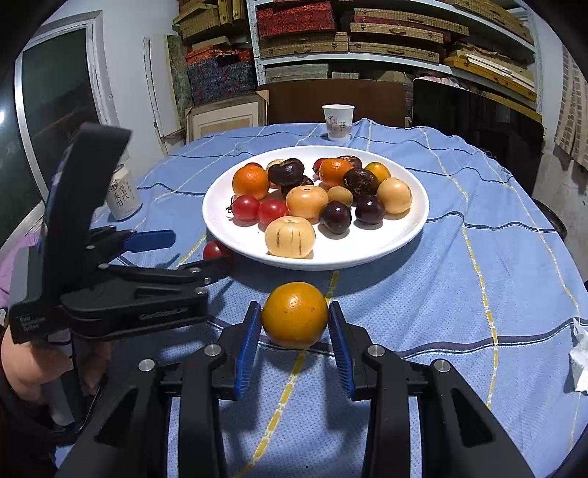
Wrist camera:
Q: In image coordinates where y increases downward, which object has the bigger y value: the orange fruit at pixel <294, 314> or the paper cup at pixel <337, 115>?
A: The orange fruit
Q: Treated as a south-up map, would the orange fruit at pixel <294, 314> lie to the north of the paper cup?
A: Yes
